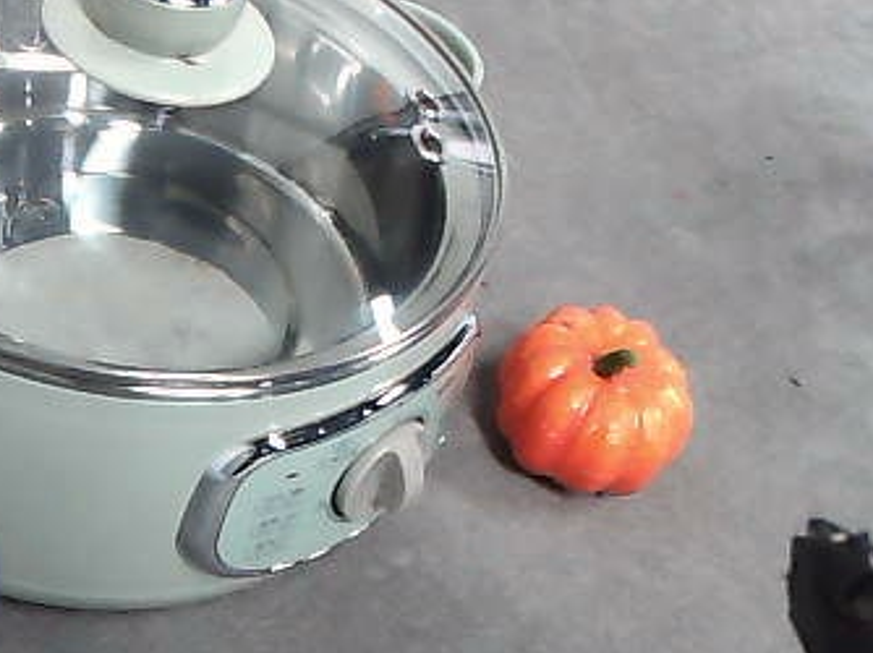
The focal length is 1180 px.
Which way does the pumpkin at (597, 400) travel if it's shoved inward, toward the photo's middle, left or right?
left
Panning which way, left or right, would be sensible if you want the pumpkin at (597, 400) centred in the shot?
right
